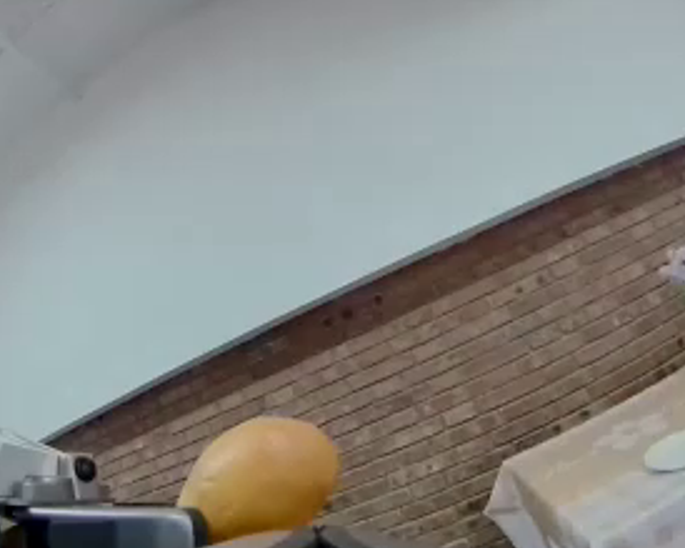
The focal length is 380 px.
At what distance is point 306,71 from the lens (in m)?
1.48

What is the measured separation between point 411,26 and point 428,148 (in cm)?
61.6

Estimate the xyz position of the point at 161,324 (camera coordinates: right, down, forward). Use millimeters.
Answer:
(-668, 170, 1291)

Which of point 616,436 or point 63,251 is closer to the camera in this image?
point 616,436

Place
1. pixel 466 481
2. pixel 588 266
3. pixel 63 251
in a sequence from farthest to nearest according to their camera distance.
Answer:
pixel 63 251
pixel 588 266
pixel 466 481

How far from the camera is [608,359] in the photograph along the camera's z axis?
1.14 metres

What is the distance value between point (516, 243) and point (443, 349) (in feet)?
1.50

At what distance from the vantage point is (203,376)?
1347mm

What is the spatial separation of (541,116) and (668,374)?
3.321 ft

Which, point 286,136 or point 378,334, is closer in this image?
point 378,334

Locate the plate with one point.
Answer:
(678, 449)

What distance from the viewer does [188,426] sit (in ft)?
4.28

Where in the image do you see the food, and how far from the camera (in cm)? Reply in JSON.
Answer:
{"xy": [258, 474], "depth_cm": 15.2}

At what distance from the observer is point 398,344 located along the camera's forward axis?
1.27 m

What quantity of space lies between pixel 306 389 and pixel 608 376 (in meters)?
1.06

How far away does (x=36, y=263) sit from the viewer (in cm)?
148.3

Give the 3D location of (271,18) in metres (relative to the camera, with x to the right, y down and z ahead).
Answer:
(-0.305, -1.180, 1.603)

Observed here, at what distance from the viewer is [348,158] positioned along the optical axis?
133.7cm

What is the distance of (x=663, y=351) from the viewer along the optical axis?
3.636ft
